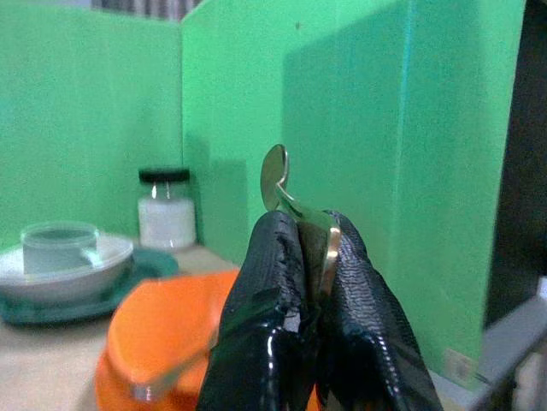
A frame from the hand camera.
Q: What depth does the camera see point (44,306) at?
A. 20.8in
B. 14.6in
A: B
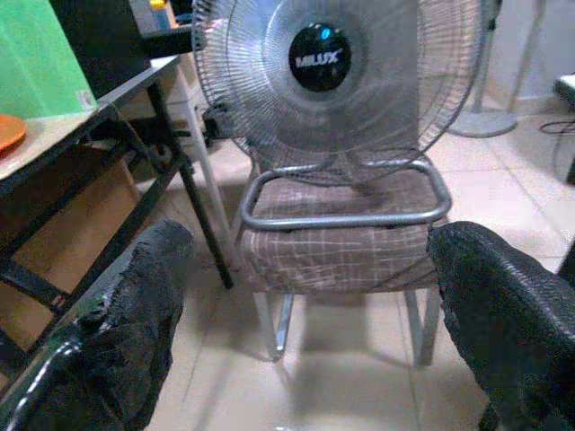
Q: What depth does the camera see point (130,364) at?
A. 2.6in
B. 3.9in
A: A
